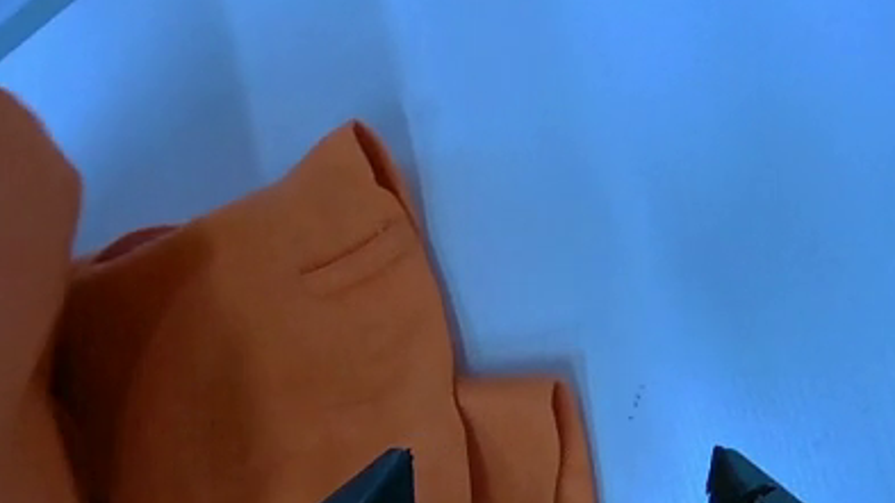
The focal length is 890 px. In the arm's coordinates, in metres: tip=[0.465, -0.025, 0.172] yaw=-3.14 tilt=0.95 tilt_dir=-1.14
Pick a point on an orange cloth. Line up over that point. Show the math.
Orange cloth: pixel (247, 351)
Going straight down, the gripper lands at: (814, 397)
Gap right in the picture ~ -0.234 m
Gap up in the picture ~ 0.013 m
Picture right, in the arm's axes = (cos(yaw), sin(yaw)) = (cos(-3.14), sin(-3.14)) = (-1.000, -0.002)
Picture up, in the arm's axes = (-sin(yaw), cos(yaw)) = (0.002, -1.000)
Move = gap right * picture right + gap up * picture up = -0.234 * (-1.000, -0.002) + 0.013 * (0.002, -1.000) = (0.234, -0.013) m
Goal = tip + move = (0.465, -0.025) + (0.234, -0.013) = (0.699, -0.038) m
Distance to move = sqrt(0.234**2 + (-0.013)**2) = 0.234 m
Lined up before the move (within 0.02 m)? 0.234 >= 0.02, so no
